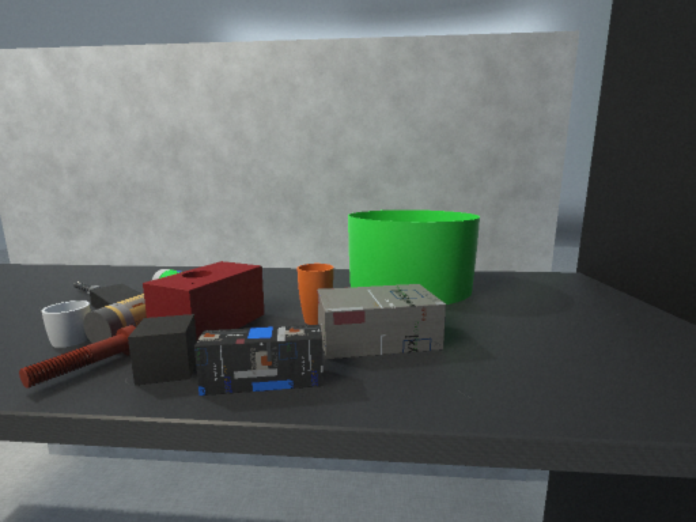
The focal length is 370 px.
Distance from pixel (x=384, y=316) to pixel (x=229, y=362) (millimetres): 165 millimetres
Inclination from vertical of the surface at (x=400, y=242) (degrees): 1 degree
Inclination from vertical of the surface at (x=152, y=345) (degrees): 0 degrees
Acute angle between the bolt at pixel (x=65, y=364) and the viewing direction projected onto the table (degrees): 31 degrees
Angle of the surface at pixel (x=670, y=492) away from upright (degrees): 0 degrees
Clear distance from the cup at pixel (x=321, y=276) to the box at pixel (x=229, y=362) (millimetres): 111 millimetres
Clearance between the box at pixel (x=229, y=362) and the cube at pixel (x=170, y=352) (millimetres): 16 millimetres
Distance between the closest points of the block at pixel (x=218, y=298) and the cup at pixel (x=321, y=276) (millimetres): 58 millimetres
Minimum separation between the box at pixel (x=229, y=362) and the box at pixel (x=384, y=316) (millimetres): 20 millimetres
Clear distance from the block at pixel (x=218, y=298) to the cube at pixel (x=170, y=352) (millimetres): 13 millimetres
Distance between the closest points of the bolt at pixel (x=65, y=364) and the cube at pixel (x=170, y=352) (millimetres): 22 millimetres
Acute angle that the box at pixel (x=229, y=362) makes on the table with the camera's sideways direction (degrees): 8 degrees
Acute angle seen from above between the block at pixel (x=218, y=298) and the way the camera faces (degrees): 24 degrees
